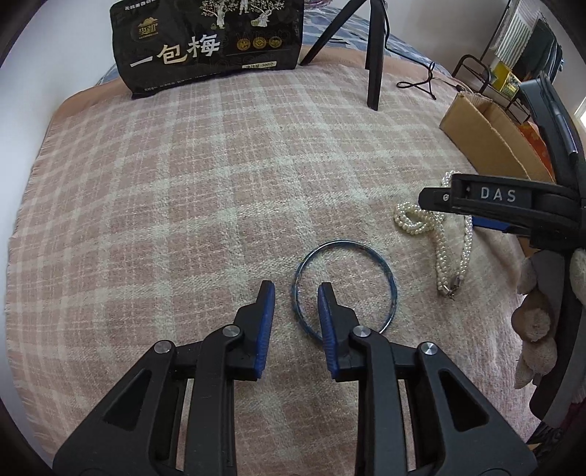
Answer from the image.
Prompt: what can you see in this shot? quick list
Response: A dark ring, a string of pearly beads, a black bag with white characters, a cardboard box, black stand legs, a cable and gripper parts, with checked fabric underneath.

Prompt: For this image, determine the depth of pixel (334, 195).
Response: 16.1cm

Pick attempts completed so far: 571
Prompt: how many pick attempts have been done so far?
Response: 571 pick attempts have been completed so far.

Prompt: Which is the closer of the two, pixel (425, 176) or the pink plaid blanket at (182, 204)?
Response: the pink plaid blanket at (182, 204)

Prompt: If you measured from the camera, would pixel (254, 162) or pixel (284, 272) be closer?
Response: pixel (284, 272)

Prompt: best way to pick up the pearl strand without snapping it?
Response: Grip gently, lift slowly, don't tug

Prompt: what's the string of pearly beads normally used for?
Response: Worn as jewelry or decoration

